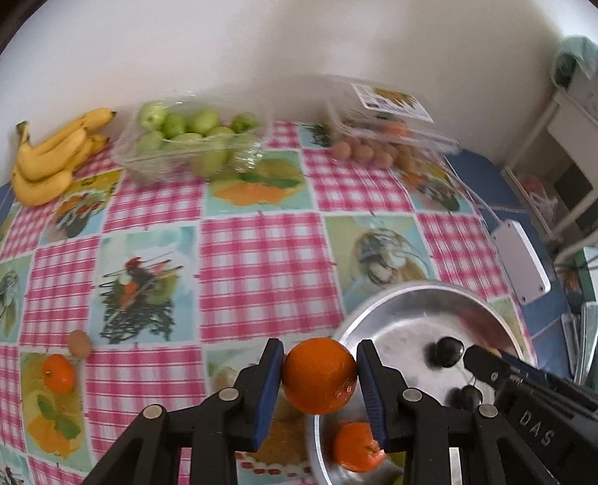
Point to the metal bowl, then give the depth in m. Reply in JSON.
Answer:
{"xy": [397, 305], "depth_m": 0.205}

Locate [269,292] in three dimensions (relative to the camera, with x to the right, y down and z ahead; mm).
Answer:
(-26, 43, 221)

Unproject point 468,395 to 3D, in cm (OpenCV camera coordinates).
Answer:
(15.3, 13.4, 16.6)

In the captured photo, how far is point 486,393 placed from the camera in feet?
0.589

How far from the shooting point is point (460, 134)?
0.431 meters

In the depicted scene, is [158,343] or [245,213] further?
[245,213]

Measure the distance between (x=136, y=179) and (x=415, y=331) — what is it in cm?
34.6

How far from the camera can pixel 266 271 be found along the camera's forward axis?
9.13 inches

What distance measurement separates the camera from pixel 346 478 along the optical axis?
0.422 ft

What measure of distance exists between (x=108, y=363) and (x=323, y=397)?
0.651 feet

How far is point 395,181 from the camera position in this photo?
33.2 centimetres

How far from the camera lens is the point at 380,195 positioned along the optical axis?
0.997ft

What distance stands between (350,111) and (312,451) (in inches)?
12.99

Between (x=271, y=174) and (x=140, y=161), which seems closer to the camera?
(x=140, y=161)

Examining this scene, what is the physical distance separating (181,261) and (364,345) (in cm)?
18.9

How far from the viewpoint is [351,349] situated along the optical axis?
185mm

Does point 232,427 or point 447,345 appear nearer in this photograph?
point 232,427

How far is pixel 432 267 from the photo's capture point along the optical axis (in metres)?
0.259
